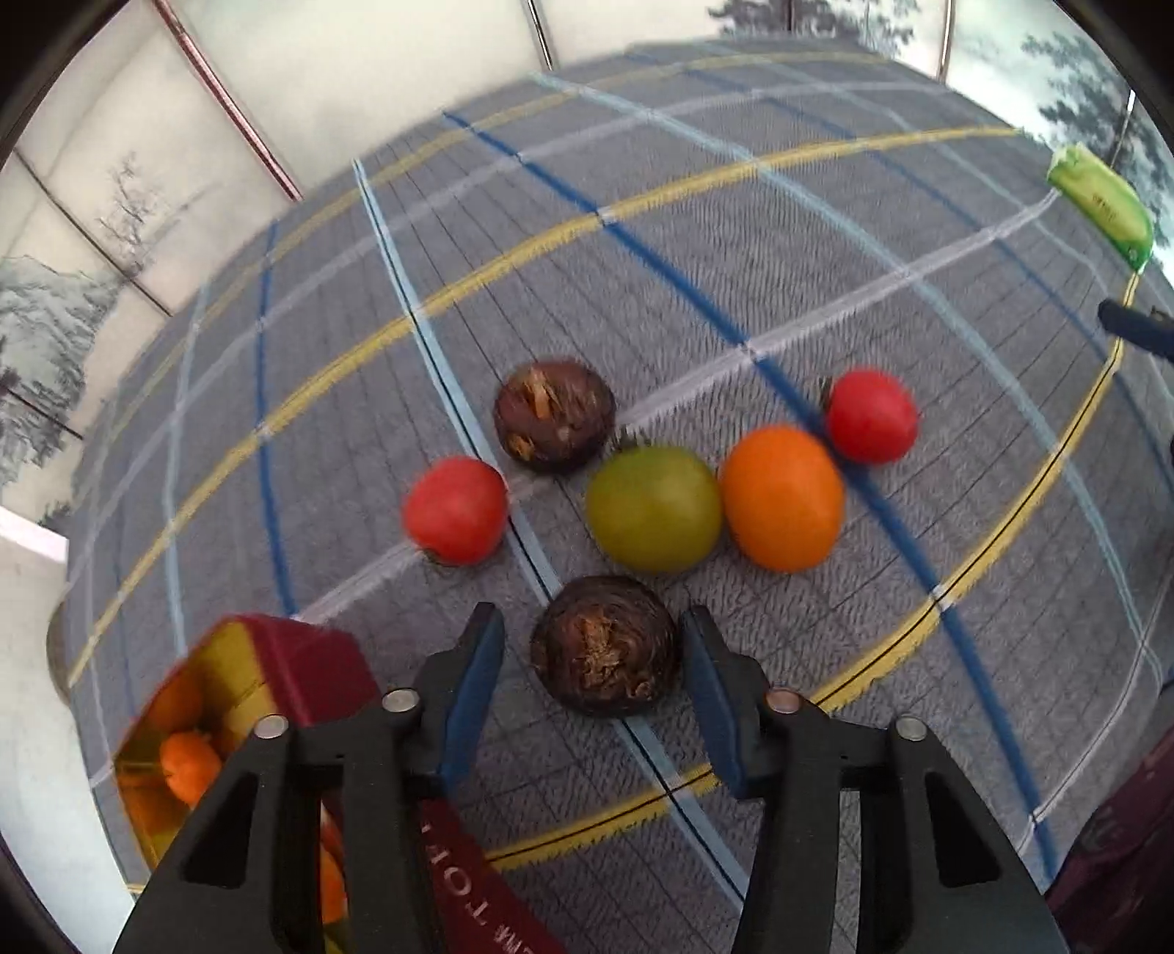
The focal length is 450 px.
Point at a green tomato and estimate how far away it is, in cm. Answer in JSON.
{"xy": [654, 501], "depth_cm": 10.9}
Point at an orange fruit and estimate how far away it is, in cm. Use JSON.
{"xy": [780, 481], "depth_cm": 10.5}
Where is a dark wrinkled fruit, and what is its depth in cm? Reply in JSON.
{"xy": [605, 650], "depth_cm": 10.6}
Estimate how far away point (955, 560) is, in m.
0.11
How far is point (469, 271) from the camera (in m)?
0.20
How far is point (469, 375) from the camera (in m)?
0.17
